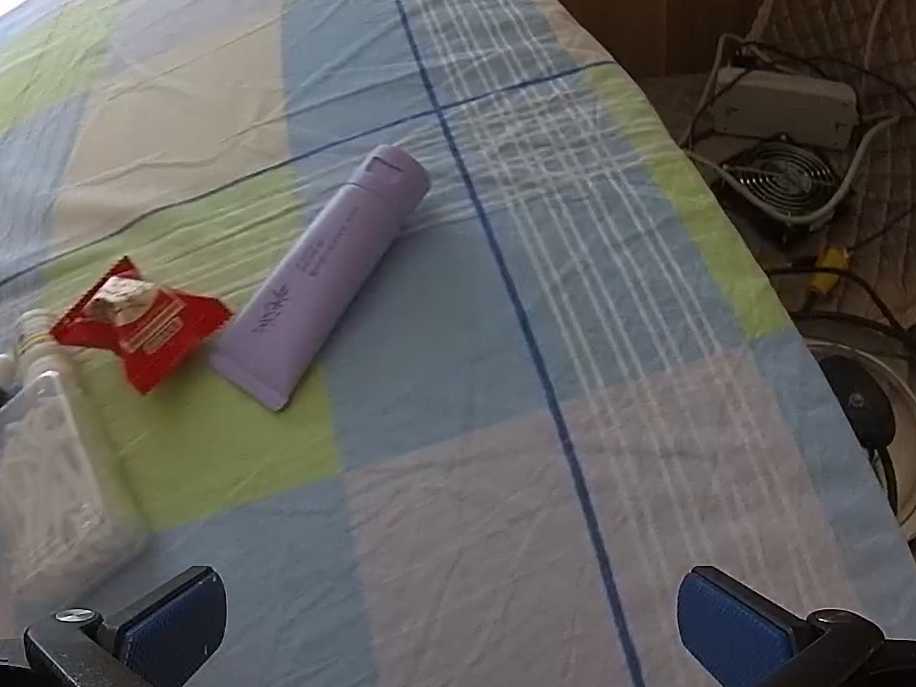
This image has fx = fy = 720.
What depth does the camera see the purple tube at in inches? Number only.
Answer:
10.6
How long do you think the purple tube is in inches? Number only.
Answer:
4.5
